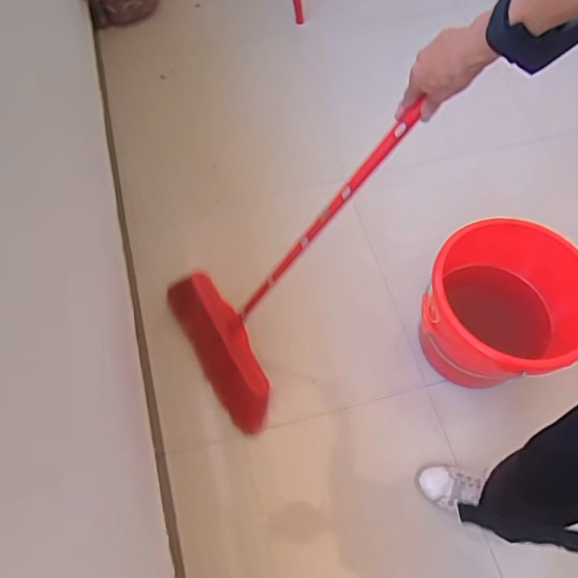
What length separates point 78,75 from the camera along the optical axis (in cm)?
129.9

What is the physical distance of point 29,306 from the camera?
0.83 metres

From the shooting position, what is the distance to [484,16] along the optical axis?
478mm

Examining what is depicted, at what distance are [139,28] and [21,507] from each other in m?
1.32

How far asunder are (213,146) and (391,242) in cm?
54.7

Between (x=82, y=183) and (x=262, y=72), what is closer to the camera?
(x=82, y=183)

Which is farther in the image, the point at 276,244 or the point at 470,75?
the point at 276,244

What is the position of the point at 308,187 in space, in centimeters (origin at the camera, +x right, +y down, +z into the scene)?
(5.0, -26.7, 133.8)

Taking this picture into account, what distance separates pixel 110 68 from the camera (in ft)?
4.59

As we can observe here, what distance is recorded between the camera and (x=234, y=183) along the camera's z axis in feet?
4.43

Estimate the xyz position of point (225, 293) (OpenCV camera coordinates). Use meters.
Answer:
(-0.178, 0.014, 1.413)

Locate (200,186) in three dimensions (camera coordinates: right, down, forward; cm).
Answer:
(-23.5, -27.0, 133.3)

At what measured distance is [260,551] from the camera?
182.5 centimetres

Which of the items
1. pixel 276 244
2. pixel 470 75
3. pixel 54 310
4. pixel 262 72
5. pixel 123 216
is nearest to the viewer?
pixel 470 75

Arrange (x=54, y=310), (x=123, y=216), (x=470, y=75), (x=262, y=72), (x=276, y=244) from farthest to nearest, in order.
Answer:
(x=262, y=72), (x=276, y=244), (x=123, y=216), (x=54, y=310), (x=470, y=75)

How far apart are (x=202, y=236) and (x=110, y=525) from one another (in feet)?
2.41

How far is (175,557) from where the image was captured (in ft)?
2.87

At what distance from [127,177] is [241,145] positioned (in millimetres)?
321

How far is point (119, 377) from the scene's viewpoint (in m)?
0.92

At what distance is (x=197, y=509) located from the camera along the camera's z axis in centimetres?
180.3

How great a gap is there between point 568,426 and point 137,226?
1.03m

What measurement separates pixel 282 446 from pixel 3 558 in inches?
50.63

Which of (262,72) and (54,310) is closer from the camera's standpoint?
(54,310)
